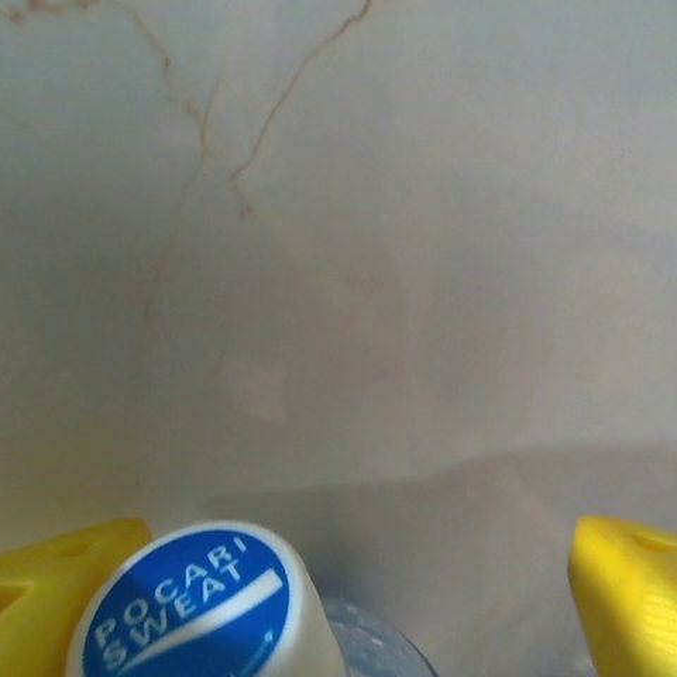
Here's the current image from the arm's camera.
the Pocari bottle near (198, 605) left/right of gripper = Left
